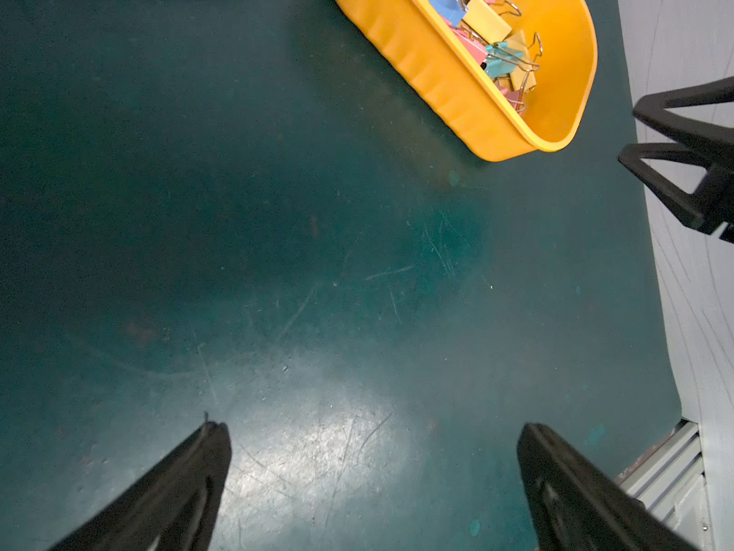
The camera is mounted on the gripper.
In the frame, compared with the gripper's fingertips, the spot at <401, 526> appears lower.
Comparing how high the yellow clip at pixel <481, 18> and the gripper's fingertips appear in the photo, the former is higher.
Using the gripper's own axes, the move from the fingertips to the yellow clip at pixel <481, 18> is 10 cm right, 15 cm up and 28 cm forward.
